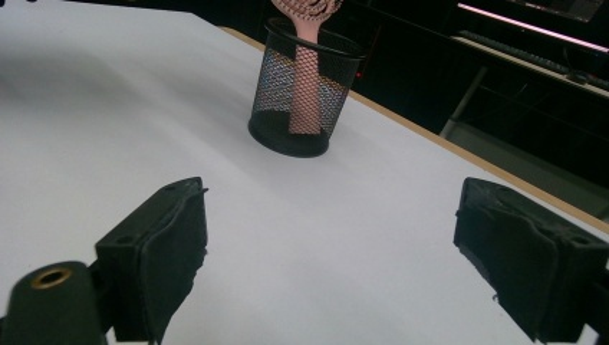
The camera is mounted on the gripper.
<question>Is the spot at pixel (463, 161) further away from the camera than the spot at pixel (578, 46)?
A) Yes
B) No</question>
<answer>B) No</answer>
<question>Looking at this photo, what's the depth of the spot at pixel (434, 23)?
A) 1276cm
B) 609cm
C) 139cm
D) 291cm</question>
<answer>C) 139cm</answer>
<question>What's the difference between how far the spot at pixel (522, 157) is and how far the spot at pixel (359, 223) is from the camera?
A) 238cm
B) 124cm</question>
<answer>B) 124cm</answer>
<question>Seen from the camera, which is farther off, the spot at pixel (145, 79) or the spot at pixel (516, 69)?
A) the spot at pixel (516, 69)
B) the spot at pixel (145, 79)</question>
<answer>A) the spot at pixel (516, 69)</answer>
